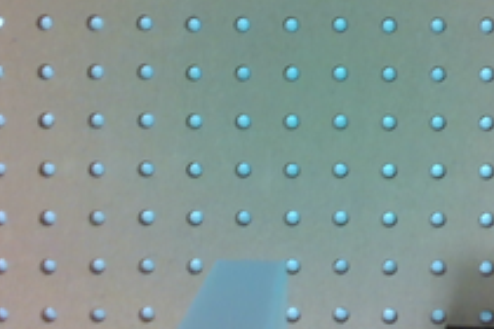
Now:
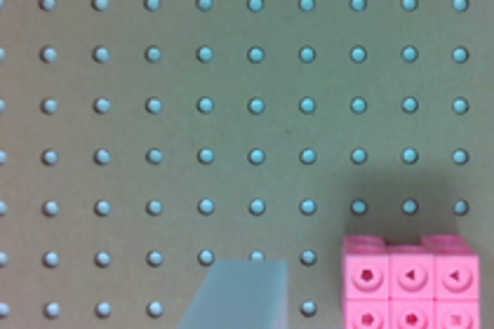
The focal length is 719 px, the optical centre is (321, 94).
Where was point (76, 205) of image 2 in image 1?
out of view
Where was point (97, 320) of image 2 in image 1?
out of view
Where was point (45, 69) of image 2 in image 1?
out of view
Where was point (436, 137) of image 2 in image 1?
out of view
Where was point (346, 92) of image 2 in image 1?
out of view
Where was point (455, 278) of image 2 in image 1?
out of view
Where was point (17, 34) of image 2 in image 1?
out of view
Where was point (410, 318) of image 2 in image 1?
out of view
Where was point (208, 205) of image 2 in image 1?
out of view
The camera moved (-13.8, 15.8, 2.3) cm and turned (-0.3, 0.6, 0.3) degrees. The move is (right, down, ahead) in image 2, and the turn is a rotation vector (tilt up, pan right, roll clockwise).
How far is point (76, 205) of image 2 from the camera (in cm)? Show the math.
Same point in image 1: out of view, so can't triangulate
Estimated depth ≈ 35.6 cm
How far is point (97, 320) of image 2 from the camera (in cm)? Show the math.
Same point in image 1: out of view, so can't triangulate
Estimated depth ≈ 35.7 cm
